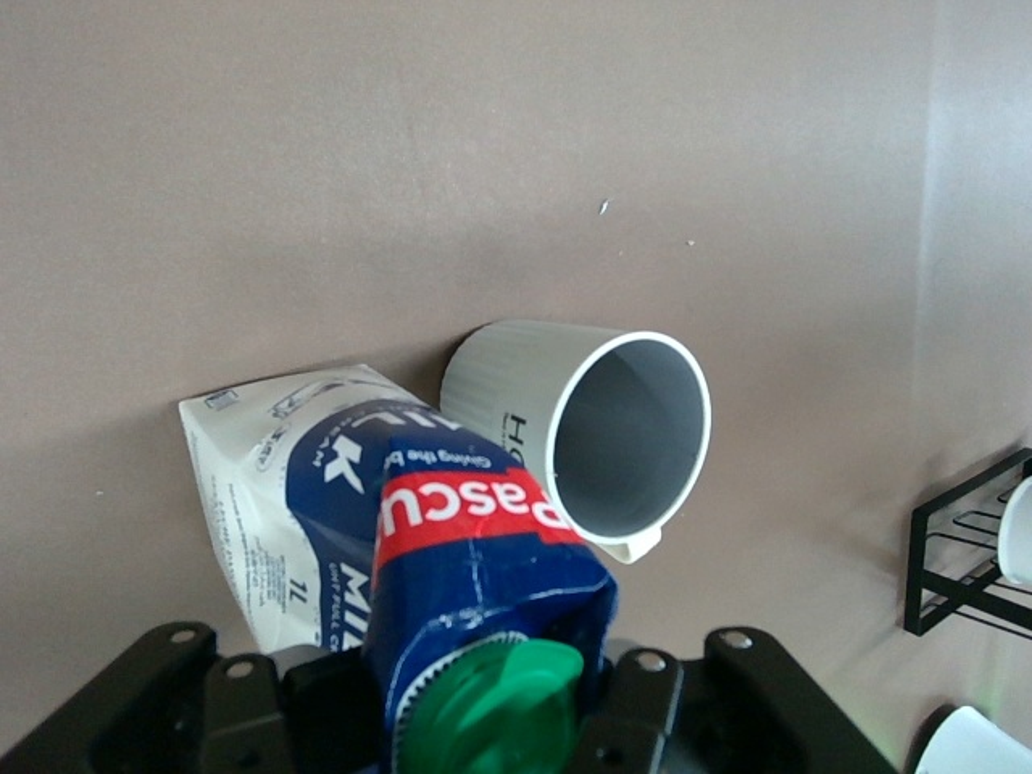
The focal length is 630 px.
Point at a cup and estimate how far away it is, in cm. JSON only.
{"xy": [642, 403], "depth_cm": 27.9}
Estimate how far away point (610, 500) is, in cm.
27.4
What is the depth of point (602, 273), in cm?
33.4
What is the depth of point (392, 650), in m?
0.10
